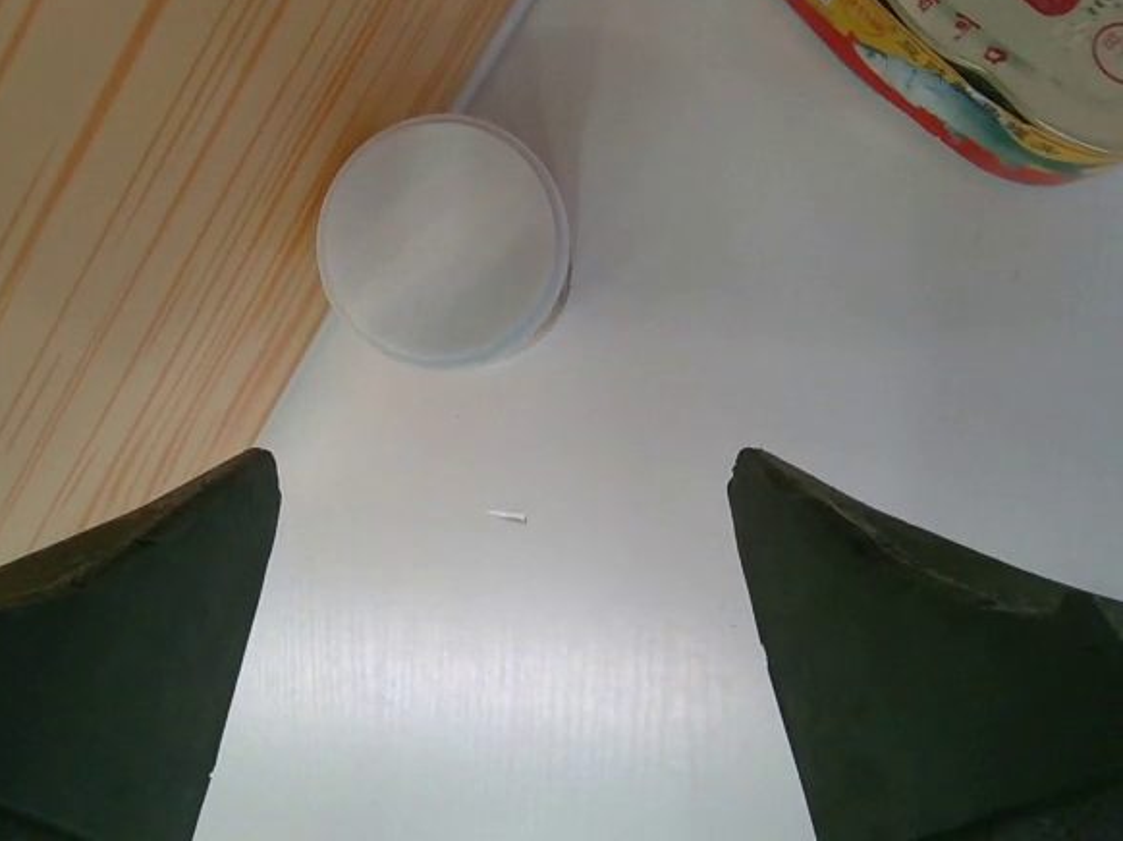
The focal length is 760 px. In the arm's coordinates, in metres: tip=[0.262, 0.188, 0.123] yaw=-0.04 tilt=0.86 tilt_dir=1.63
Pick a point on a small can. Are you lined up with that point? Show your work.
Small can: pixel (979, 20)
Where the gripper would land if lowered straight down: (540, 414)
Error right in the image: about 0.124 m
Error up in the image: about 0.115 m
Image right, in the arm's axes = (cos(yaw), sin(yaw)) = (cos(-0.04), sin(-0.04)) = (0.999, -0.040)
Image up, in the arm's axes = (-sin(yaw), cos(yaw)) = (0.040, 0.999)
Move = error right * image right + error up * image up = 0.124 * (0.999, -0.040) + 0.115 * (0.040, 0.999) = (0.128, 0.110) m
Target = tip + move = (0.262, 0.188) + (0.128, 0.110) = (0.390, 0.298) m
Distance to move = sqrt(0.128^2 + 0.110^2) = 0.169 m
Lined up (within 0.02 m)? 0.169 >= 0.02, so no
